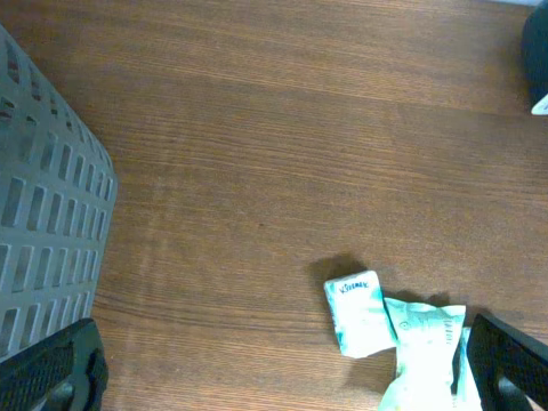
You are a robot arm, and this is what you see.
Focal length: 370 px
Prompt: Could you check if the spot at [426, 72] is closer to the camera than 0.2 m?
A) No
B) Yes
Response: A

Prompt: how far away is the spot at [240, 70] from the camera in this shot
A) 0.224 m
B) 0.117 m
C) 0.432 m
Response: C

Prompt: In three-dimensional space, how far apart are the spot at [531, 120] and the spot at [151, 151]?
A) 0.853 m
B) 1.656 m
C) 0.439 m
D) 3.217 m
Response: C

